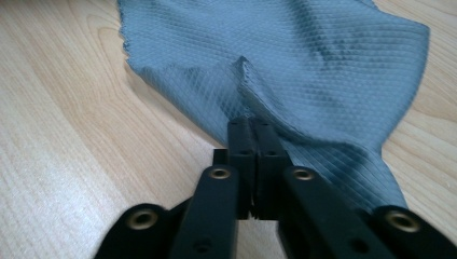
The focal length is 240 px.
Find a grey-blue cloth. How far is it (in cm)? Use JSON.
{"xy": [312, 64], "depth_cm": 13.2}
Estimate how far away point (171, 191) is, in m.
0.107
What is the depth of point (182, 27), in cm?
14.6
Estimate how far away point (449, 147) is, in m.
0.130
